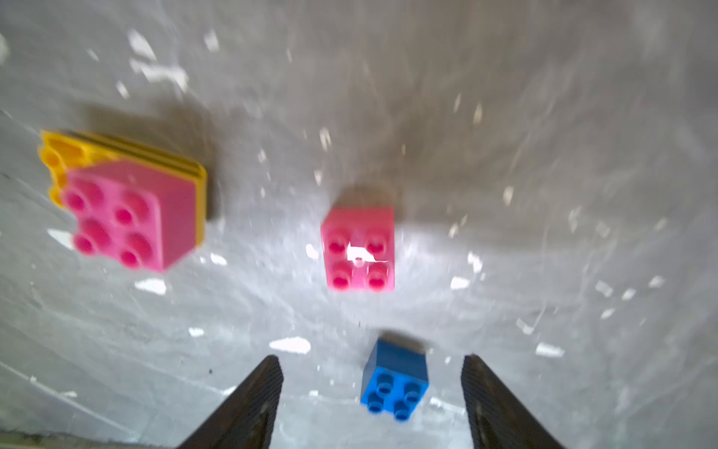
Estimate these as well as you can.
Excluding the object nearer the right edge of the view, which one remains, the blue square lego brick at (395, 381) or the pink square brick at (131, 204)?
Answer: the pink square brick
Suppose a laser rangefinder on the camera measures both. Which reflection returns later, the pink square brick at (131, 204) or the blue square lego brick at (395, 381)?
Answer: the blue square lego brick
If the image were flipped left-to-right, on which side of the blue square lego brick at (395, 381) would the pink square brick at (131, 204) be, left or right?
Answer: right
